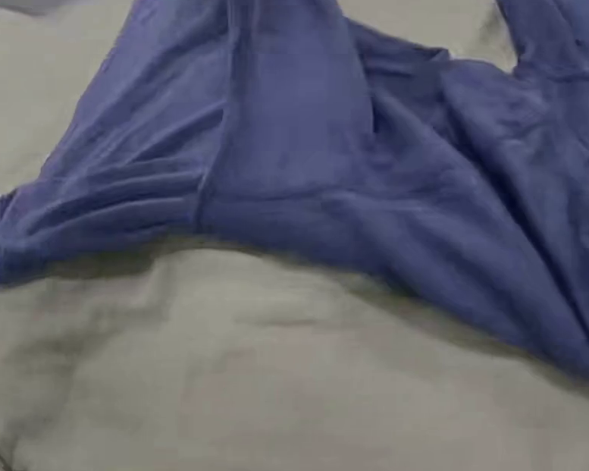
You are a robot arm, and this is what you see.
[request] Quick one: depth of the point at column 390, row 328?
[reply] 18.9 centimetres
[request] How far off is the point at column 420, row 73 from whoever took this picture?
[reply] 24.9 centimetres
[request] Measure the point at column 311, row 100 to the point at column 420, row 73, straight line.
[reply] 6.9 centimetres
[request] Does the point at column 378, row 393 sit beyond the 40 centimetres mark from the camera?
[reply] No
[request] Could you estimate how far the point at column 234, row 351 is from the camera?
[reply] 19.8 centimetres
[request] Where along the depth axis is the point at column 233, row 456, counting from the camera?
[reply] 17.2 centimetres
